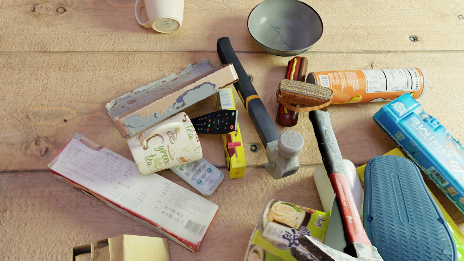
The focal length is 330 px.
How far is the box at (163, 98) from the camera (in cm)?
58.4
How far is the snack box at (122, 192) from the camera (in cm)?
53.7
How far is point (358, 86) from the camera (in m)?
0.60
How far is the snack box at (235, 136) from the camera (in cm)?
57.8
